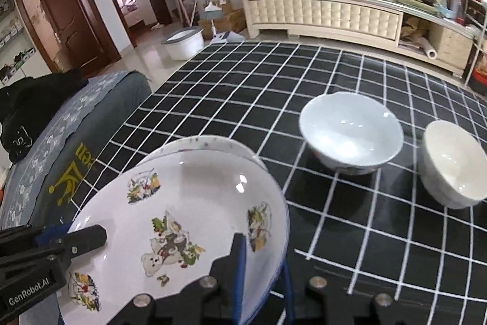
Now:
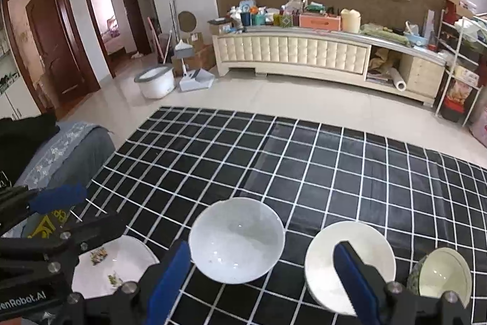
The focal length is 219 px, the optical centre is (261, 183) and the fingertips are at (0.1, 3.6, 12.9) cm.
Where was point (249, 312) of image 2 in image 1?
[366, 215]
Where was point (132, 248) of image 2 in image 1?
[216, 145]
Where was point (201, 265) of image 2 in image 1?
[321, 149]
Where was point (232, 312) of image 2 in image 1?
[347, 218]
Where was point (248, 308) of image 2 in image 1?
[364, 211]
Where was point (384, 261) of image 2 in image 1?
[479, 165]
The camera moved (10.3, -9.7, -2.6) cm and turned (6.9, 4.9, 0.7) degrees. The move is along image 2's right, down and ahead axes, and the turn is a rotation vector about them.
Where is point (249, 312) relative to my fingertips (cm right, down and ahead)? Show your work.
Match in image 1: (366, 215)
Lens distortion: too large to triangulate
Estimated depth ≈ 22.9 cm
Right of the camera ≈ -1.4 cm
Down from the camera ≈ 15.3 cm
Offset = (right, down, depth) − fingertips = (-1.4, 15.3, 22.9) − (0.1, 3.6, 12.9) = (-1.5, 11.7, 10.0) cm
Between the fingers? no
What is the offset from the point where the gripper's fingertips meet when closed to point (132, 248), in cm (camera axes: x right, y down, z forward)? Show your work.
Match in image 1: (216, 145)
Lens distortion: too large to triangulate
Estimated depth ≈ 24.7 cm
Right of the camera ≈ -17.3 cm
Down from the camera ≈ 8.6 cm
Offset = (right, down, depth) − fingertips = (-17.3, 8.6, 24.7) − (0.1, 3.6, 12.9) = (-17.4, 5.0, 11.8) cm
Between the fingers? no
